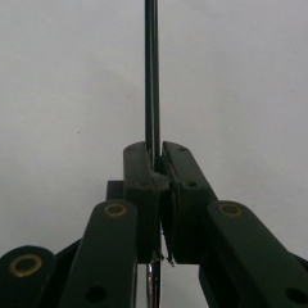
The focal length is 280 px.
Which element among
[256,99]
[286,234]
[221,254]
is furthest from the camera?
[256,99]

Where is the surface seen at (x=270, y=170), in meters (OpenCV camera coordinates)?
(0.068, 0.010, 0.171)

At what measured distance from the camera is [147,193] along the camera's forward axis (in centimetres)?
7.6

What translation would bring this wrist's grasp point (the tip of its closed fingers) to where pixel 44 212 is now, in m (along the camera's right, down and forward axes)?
(-0.065, 0.029, 0.052)

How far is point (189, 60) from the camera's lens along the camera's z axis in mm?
192

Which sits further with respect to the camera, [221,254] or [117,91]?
[117,91]

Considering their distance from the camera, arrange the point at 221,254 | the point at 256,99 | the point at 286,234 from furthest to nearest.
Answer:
1. the point at 256,99
2. the point at 286,234
3. the point at 221,254

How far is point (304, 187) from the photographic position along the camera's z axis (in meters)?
0.17

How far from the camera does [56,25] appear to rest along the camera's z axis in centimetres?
20.2

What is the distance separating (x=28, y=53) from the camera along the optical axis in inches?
7.70

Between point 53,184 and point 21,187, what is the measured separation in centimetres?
2.1

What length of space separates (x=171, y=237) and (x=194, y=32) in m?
0.16

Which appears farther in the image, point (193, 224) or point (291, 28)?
point (291, 28)

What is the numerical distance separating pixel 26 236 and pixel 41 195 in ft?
0.08

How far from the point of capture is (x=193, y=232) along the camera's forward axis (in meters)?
0.08

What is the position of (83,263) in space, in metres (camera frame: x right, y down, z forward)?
(-0.013, 0.021, 0.052)

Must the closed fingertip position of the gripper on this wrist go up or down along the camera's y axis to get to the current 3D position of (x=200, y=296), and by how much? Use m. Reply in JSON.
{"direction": "down", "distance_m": 0.070}

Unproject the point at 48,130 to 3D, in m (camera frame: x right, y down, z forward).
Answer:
(-0.070, -0.016, 0.179)

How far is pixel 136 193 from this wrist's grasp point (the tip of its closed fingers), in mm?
37

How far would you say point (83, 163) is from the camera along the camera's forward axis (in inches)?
6.79

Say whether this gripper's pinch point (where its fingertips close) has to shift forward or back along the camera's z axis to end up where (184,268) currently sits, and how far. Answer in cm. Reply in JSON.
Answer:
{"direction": "forward", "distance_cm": 4.3}

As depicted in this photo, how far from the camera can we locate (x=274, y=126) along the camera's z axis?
179 mm

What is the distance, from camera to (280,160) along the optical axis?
17.3cm

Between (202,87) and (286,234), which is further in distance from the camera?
(202,87)

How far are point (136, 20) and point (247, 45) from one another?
0.261ft

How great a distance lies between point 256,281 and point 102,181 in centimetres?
12.9

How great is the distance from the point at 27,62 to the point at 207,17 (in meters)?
0.13
